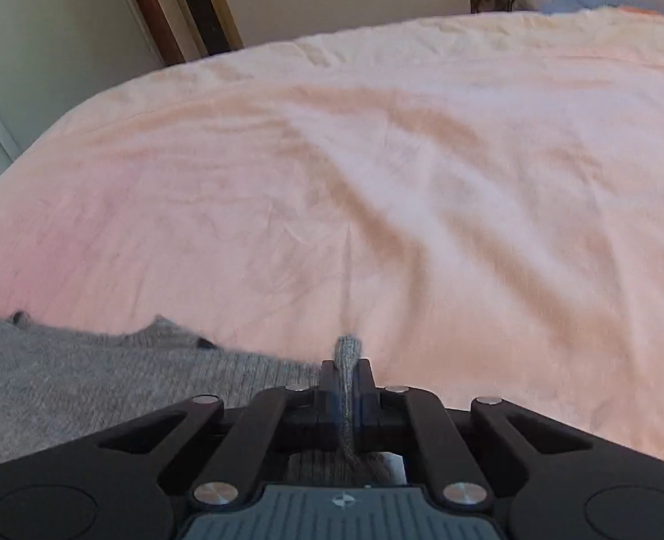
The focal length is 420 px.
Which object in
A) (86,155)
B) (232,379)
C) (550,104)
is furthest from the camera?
(86,155)

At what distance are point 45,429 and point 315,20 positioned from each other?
52.60 inches

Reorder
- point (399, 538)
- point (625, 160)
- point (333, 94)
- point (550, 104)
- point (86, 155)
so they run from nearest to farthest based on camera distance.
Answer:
point (399, 538)
point (625, 160)
point (550, 104)
point (333, 94)
point (86, 155)

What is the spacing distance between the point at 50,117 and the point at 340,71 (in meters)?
0.97

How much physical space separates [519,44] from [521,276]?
0.30 meters

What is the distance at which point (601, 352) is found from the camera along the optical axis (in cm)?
13.0

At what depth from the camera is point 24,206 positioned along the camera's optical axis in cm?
40.2

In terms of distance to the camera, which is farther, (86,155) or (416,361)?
(86,155)

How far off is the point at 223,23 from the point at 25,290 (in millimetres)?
1057

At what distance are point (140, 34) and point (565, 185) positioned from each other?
1.54 metres

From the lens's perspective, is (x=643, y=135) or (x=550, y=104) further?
(x=550, y=104)

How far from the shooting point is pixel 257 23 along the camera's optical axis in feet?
3.97

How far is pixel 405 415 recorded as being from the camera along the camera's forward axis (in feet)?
0.30

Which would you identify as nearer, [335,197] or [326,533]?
[326,533]

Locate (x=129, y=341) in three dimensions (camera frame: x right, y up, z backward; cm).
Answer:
(-10.4, -3.6, -19.8)

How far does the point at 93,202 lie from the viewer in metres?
0.34

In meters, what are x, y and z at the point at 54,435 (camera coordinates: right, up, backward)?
(-0.124, -0.073, -0.148)

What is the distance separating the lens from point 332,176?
25.4cm

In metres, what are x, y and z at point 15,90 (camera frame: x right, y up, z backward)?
(-0.814, 0.458, -0.783)

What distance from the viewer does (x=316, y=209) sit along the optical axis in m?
0.24

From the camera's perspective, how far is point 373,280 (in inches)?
7.47

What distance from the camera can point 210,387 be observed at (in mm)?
149

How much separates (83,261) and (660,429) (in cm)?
35.1
